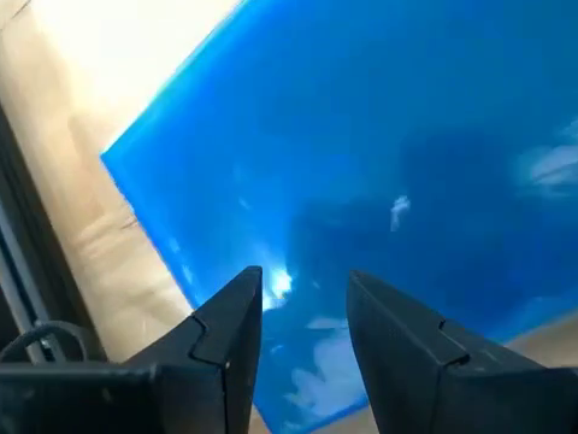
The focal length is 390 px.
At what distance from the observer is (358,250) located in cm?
12.7

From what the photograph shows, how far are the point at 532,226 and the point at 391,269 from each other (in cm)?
4.1

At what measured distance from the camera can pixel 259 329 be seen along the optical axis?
0.317ft

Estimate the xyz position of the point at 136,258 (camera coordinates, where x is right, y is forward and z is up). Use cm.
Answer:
(-6.9, 17.2, -1.9)

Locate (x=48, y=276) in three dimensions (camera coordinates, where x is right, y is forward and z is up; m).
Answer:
(-0.114, 0.180, -0.028)

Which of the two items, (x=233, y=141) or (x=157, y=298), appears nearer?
(x=233, y=141)

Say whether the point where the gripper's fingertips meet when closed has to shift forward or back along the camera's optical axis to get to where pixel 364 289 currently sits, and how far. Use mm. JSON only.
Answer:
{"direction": "back", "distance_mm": 20}

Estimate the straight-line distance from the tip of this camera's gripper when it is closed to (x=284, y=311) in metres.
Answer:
0.03

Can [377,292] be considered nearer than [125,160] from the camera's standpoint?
Yes

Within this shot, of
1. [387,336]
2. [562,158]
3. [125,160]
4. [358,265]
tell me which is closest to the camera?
[387,336]

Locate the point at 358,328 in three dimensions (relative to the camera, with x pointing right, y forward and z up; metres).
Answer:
(0.016, 0.092, -0.026)

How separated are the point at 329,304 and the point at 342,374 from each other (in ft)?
0.08

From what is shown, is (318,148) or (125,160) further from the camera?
(125,160)

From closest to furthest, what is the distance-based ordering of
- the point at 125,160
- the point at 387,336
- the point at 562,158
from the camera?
the point at 387,336 → the point at 562,158 → the point at 125,160

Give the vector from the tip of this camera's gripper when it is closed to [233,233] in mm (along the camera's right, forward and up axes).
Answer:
(-27, 32, 14)

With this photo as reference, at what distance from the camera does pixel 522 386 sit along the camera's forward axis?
42 millimetres

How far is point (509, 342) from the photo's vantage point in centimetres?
12.6

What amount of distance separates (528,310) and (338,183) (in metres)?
0.07

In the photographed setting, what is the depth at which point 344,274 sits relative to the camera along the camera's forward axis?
12.9 cm

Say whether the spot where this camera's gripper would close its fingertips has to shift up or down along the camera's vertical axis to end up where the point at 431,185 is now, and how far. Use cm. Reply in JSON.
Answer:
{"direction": "up", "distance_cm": 3.0}

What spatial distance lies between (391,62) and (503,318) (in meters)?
0.08

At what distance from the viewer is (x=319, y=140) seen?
0.13 metres

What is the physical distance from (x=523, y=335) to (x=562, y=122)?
0.215 feet

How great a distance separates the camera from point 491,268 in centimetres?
11.5

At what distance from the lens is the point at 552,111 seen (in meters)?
0.11

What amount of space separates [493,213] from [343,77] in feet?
0.20

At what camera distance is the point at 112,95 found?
0.17 m
